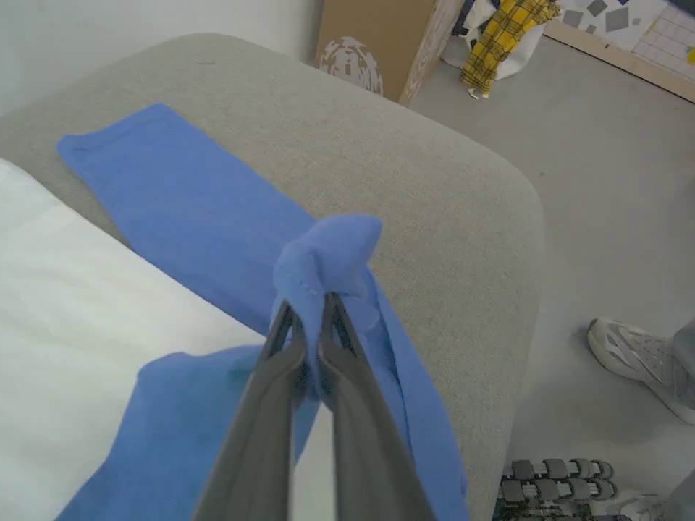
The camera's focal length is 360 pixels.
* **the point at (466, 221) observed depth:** 31.1 cm
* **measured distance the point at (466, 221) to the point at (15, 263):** 32.2 cm
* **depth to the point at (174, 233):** 22.8 cm
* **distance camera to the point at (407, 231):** 28.7 cm
